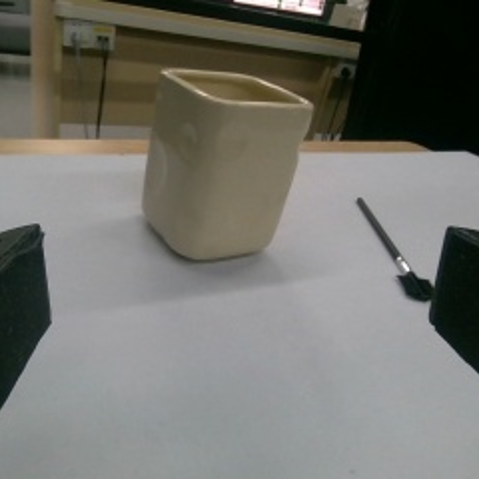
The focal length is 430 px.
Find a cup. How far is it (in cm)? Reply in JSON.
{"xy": [232, 122], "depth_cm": 23.5}
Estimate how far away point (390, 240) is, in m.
0.366
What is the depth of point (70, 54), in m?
1.472
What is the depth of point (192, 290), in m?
0.266
